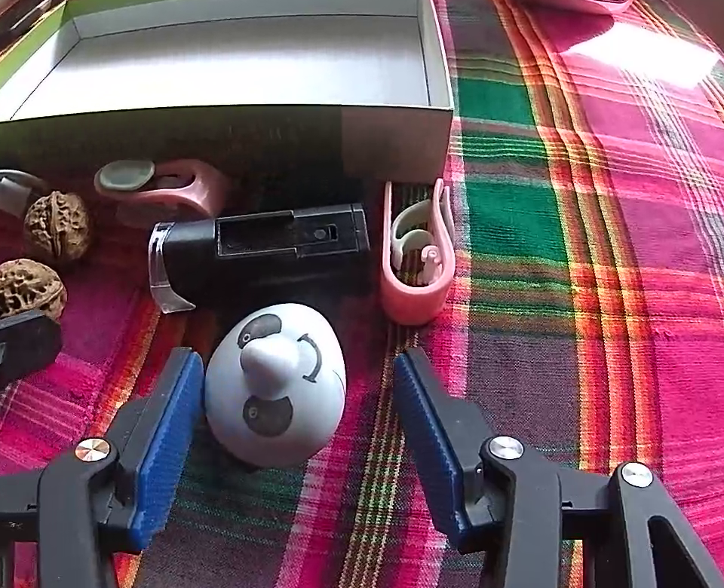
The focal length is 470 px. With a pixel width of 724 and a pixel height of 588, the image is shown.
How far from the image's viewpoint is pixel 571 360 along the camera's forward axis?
13.4cm

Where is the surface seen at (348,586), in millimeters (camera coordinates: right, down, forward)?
(-1, 74, 101)

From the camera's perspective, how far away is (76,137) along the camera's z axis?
0.504ft

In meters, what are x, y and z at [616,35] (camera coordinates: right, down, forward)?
(0.190, -0.173, 0.257)

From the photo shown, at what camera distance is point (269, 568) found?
103 millimetres

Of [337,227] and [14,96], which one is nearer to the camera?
[337,227]

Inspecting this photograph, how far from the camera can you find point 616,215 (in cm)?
16.5

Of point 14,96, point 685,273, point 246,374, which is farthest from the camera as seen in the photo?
point 14,96

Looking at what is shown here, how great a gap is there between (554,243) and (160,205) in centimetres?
13.9

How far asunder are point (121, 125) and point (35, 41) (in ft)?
0.509

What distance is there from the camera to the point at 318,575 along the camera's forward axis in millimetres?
102

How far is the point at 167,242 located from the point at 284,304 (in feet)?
0.135

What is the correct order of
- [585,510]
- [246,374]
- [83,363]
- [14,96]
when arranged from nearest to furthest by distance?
[585,510] → [246,374] → [83,363] → [14,96]

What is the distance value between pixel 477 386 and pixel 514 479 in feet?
0.189

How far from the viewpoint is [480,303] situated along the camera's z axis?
145 mm

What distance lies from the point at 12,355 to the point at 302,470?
0.087 meters

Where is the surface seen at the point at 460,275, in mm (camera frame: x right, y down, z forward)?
(32, -6, 150)

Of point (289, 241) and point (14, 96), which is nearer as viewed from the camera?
point (289, 241)

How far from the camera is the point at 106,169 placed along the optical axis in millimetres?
146

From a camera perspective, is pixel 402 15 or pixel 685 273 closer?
pixel 685 273

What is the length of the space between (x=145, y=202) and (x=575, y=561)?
17.4 cm

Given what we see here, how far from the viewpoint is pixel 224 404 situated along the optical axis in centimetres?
11.1

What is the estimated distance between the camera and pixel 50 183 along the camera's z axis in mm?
171
